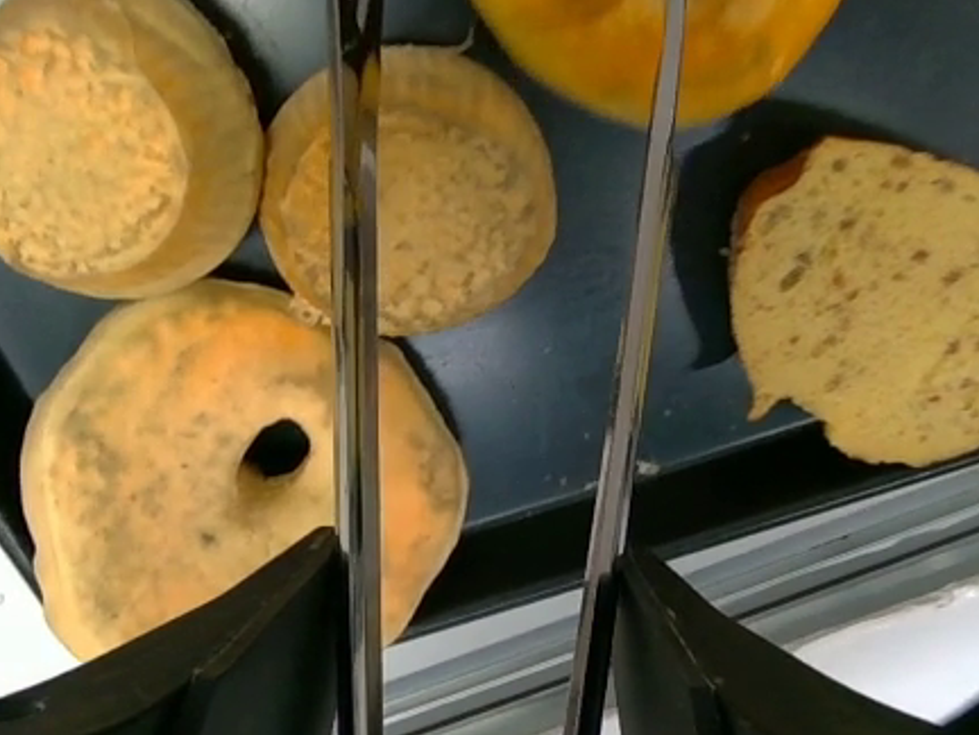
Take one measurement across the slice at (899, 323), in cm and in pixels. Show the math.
Physical span ≈ 8.2 cm
Opposite edges: (849, 457), (960, 164)
Span in pixels = √((960 - 849)² + (457 - 164)²) = 313 px
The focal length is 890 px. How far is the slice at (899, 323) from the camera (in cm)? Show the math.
Distance = focal length × physical span / span in pixels = 890 × 8.2 / 313 = 23.3 cm
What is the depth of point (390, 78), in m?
0.184
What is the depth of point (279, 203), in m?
0.188
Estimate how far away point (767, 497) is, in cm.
26.8
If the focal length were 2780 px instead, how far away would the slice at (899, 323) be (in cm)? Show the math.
Distance = focal length × physical span / span in pixels = 2780 × 8.2 / 313 = 72.8 cm
